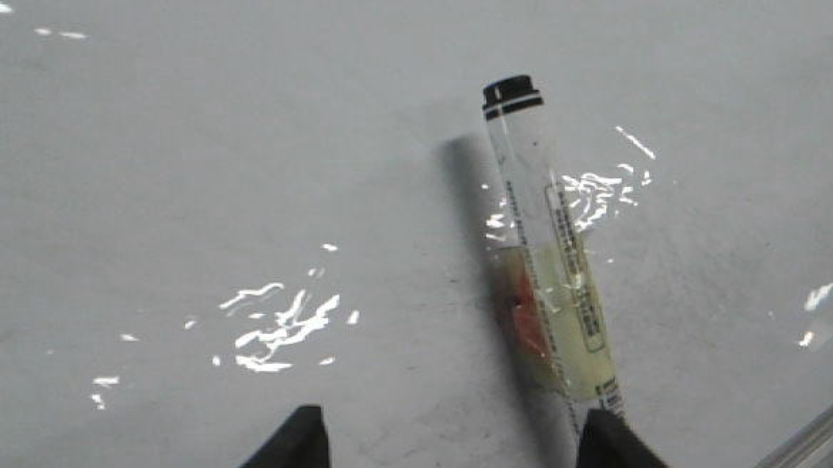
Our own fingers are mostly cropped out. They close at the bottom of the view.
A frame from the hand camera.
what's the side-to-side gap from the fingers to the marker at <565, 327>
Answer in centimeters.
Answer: 3.0cm to the right
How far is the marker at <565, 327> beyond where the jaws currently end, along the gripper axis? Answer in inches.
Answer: 2.6in
